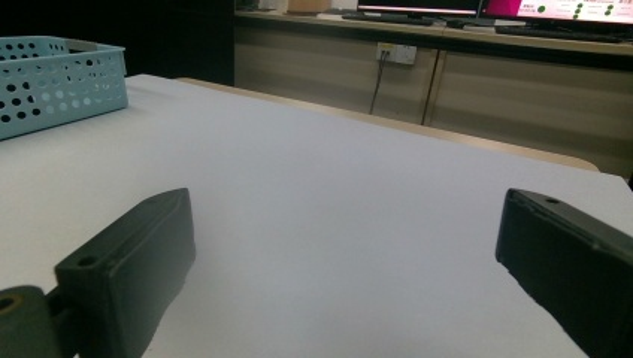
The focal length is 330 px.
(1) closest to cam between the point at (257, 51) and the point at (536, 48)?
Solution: The point at (536, 48)
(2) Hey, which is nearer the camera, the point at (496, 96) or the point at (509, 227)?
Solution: The point at (509, 227)
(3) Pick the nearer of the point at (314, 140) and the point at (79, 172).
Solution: The point at (79, 172)
